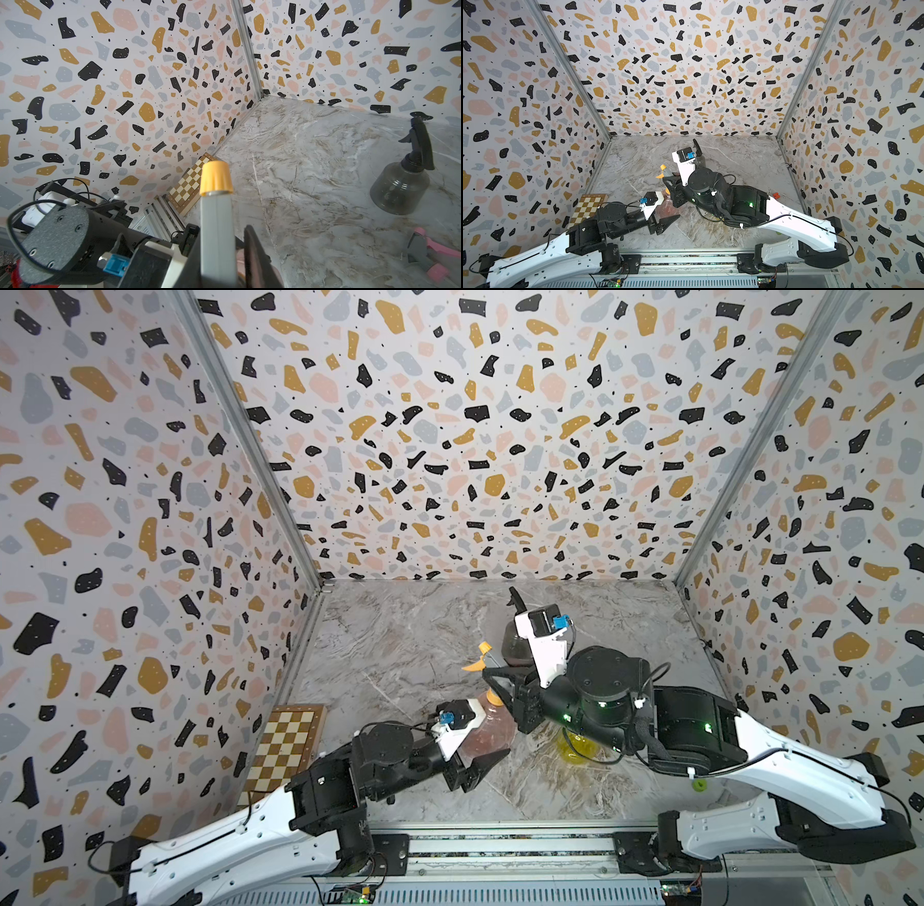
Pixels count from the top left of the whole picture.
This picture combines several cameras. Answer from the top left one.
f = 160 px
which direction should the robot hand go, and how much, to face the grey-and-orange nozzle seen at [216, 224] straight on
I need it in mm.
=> Left by 5 mm; up by 29 mm
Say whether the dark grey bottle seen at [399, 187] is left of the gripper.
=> No
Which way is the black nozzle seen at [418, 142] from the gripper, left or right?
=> Right
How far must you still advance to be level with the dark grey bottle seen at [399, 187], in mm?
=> About 211 mm
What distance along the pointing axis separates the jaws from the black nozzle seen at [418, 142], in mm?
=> About 203 mm
